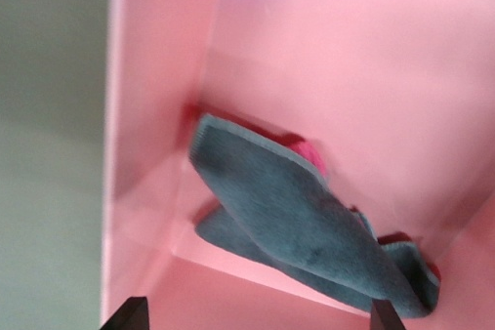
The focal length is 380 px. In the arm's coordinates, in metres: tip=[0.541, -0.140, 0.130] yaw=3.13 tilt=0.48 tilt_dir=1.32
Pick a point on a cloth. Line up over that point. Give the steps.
Cloth: pixel (306, 228)
Spot straight below the gripper: (287, 182)
Error right in the picture ≈ 0.013 m
Error up in the picture ≈ -0.030 m
Picture right, in the arm's axes = (cos(yaw), sin(yaw)) = (cos(3.13), sin(3.13)) = (-1.000, 0.012)
Picture up, in the arm's axes = (-sin(yaw), cos(yaw)) = (-0.012, -1.000)
Move = error right * picture right + error up * picture up = 0.013 * (-1.000, 0.012) + (-0.030) * (-0.012, -1.000) = (-0.013, 0.030) m
New position = tip + move = (0.541, -0.140) + (-0.013, 0.030) = (0.528, -0.110) m
Length of the move = sqrt((-0.013)^2 + 0.030^2) = 0.033 m
Lined up before the move (within 0.02 m)? 0.033 >= 0.02, so no
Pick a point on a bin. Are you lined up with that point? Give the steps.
Bin: pixel (384, 52)
Spot straight below the gripper: (287, 182)
Error right in the picture ≈ 0.055 m
Error up in the picture ≈ 0.076 m
Picture right, in the arm's axes = (cos(yaw), sin(yaw)) = (cos(3.13), sin(3.13)) = (-1.000, 0.012)
Picture up, in the arm's axes = (-sin(yaw), cos(yaw)) = (-0.012, -1.000)
Move = error right * picture right + error up * picture up = 0.055 * (-1.000, 0.012) + 0.076 * (-0.012, -1.000) = (-0.056, -0.075) m
New position = tip + move = (0.541, -0.140) + (-0.056, -0.075) = (0.485, -0.215) m
Length of the move = sqrt((-0.056)^2 + (-0.075)^2) = 0.094 m
Lined up (within 0.02 m)? 0.094 >= 0.02, so no
